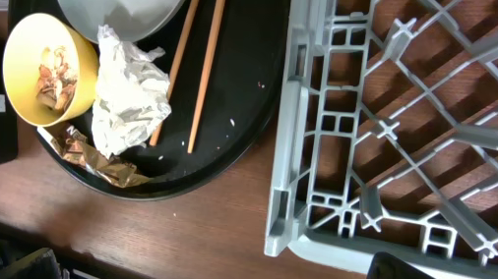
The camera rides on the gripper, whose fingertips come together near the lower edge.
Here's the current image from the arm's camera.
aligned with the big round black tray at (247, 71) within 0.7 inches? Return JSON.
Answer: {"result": false}
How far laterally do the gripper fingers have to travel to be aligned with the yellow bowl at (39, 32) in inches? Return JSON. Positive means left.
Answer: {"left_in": 7.8}
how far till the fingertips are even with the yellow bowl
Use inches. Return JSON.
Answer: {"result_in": 12.4}
